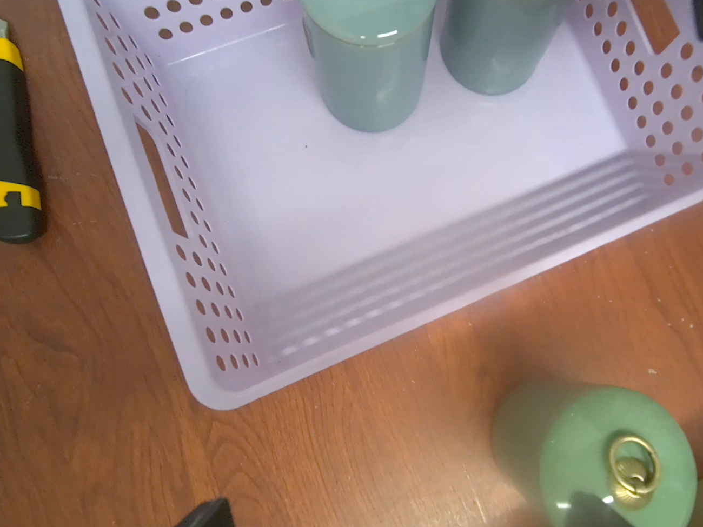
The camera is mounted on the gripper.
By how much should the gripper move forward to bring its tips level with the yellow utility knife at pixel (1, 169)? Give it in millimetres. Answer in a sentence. The approach depth from the fingertips to the yellow utility knife at pixel (1, 169) is about 192 millimetres.
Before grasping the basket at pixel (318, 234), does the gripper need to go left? yes
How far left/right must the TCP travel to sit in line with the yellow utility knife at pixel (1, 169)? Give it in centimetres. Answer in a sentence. Relative to the jaws, the side-to-side position of the yellow utility knife at pixel (1, 169) is 26.9 centimetres left.
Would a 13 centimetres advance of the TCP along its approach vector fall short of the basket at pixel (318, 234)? yes
